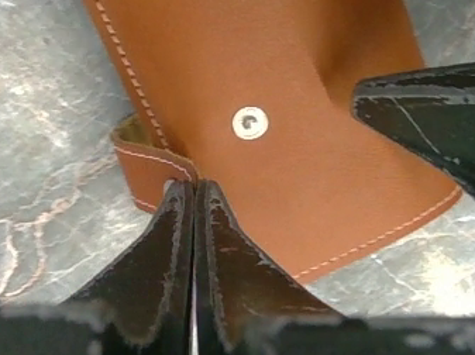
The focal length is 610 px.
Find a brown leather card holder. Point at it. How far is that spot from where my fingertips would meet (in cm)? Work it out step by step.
Where the fingertips would meet: at (194, 196), depth: about 14.9 cm
Brown leather card holder: at (248, 13), depth: about 15.4 cm
Ahead = object depth - fingertip depth = 15.4 - 14.9 = 0.5 cm
Right of the fingertips: about 1.4 cm
Down from the fingertips: about -4.6 cm
Distance = sqrt(ahead^2 + right^2 + down^2) = sqrt(0.5^2 + 1.4^2 + (-4.6)^2) = 4.8 cm
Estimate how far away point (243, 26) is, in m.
0.15
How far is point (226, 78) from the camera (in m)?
0.16
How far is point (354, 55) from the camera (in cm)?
16.0
